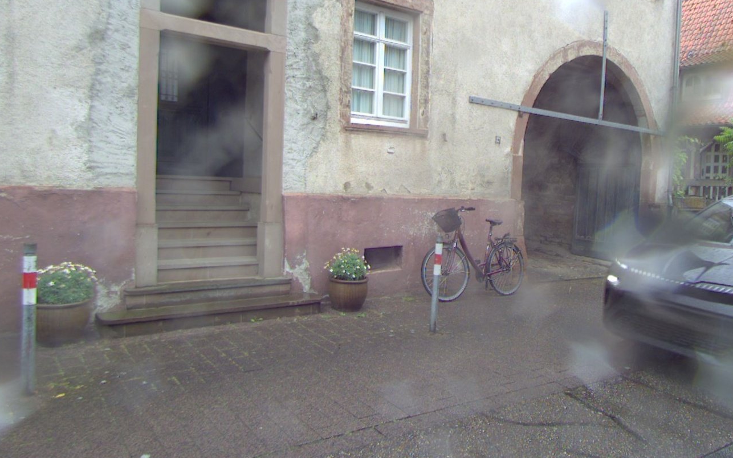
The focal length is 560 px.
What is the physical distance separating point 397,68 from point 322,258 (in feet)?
8.68

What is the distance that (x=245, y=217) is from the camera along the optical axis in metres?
6.86

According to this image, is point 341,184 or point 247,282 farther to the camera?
point 341,184

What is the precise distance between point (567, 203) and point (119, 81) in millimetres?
9603

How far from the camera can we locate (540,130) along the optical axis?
41.5ft

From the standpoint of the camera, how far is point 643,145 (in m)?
10.4

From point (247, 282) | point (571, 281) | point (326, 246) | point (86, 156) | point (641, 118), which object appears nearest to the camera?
point (86, 156)

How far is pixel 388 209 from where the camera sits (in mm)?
7008

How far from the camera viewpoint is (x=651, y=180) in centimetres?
1052

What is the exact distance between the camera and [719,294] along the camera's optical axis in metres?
4.66

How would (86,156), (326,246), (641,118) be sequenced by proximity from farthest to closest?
(641,118), (326,246), (86,156)

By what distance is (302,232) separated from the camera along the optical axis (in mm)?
6421

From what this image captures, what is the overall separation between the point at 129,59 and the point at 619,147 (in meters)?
9.14

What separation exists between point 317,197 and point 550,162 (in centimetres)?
774

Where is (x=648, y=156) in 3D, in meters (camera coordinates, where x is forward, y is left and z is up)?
(10.40, -5.42, 1.33)

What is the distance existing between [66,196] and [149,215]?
57.6 inches

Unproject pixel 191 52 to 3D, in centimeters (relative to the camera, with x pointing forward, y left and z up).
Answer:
(749, 230, 224)

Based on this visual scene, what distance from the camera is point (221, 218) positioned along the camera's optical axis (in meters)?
6.84

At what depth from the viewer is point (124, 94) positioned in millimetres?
5355

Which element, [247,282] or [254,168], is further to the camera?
[254,168]

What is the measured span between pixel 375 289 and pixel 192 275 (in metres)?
2.18

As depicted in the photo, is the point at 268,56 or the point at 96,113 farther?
the point at 268,56

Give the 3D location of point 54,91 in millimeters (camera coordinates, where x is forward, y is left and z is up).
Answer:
(5054, 2712, 1154)
